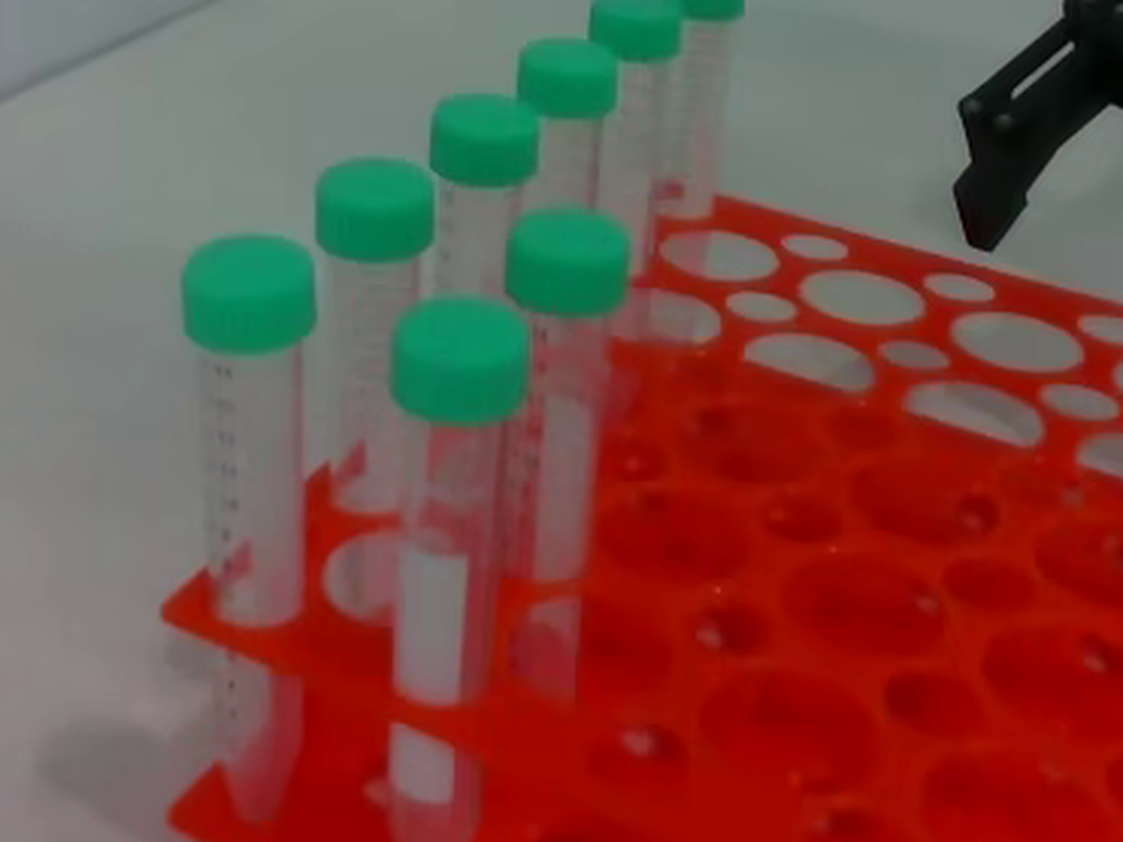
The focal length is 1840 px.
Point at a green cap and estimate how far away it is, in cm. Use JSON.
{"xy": [243, 286], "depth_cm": 27.9}
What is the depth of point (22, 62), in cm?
62.2
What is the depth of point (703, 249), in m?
0.455
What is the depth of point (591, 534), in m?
0.329
